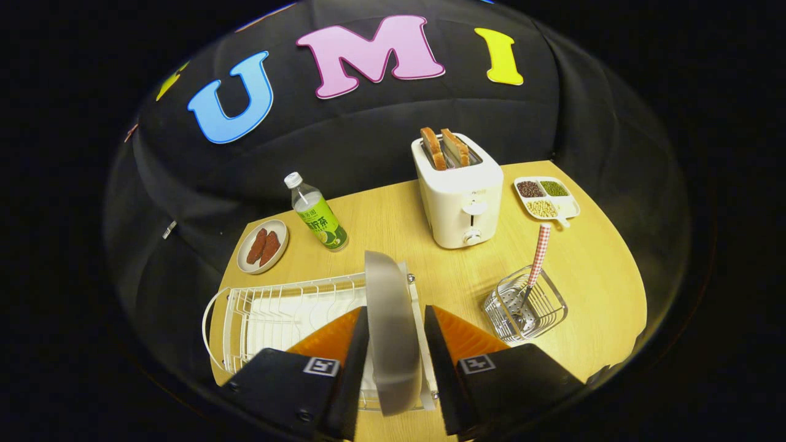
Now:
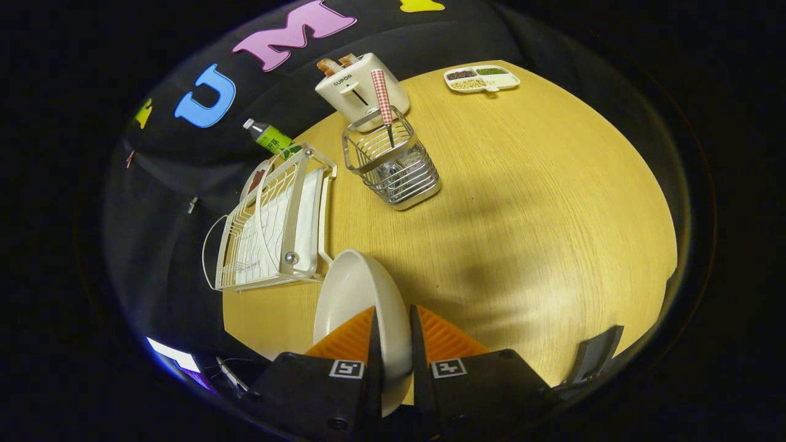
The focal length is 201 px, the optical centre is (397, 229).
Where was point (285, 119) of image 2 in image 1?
[316, 176]
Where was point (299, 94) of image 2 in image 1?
[343, 149]
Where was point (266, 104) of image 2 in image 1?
[298, 144]
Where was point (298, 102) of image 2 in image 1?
[338, 159]
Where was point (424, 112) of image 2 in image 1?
[506, 237]
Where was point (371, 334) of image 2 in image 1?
on the gripper
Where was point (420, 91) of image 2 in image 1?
hidden
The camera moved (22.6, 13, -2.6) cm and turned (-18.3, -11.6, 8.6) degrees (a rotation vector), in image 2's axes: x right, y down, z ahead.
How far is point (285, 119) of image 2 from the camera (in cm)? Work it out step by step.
Match in image 1: (316, 176)
Lens distortion: too large to triangulate
Depth ≈ 54.9 cm
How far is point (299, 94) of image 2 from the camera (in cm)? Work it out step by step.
Match in image 1: (343, 149)
Lens distortion: too large to triangulate
Depth ≈ 46.8 cm
